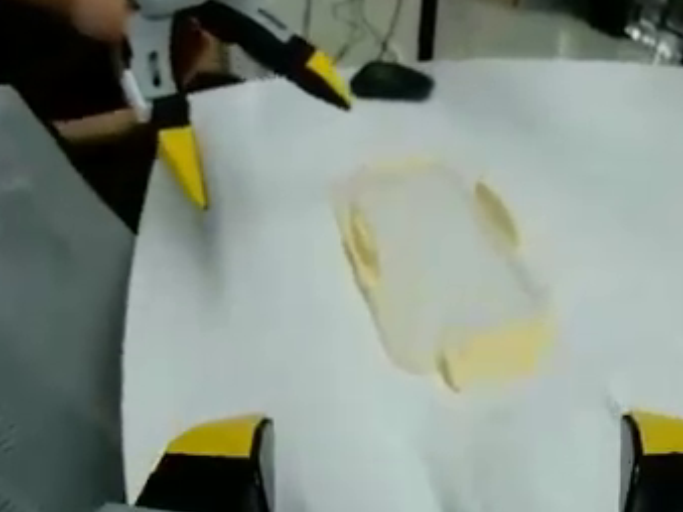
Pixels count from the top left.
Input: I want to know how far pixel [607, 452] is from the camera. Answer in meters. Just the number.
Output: 0.177
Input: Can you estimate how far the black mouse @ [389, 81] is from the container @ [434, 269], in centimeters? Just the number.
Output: 28.1
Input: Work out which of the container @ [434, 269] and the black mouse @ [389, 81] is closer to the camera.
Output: container
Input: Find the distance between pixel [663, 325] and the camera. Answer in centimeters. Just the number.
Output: 22.6
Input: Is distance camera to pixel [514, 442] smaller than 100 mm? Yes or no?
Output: no
